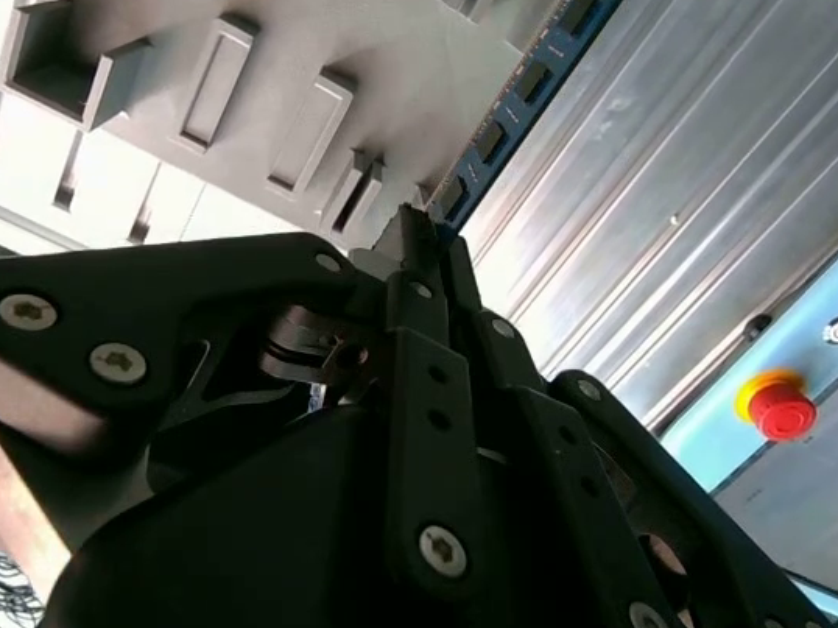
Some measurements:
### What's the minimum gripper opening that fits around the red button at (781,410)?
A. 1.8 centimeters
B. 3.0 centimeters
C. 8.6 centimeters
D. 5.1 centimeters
B

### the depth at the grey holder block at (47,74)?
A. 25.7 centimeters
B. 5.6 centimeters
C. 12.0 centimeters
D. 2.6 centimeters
A

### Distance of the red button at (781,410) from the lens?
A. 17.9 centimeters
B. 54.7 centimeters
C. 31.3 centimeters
C

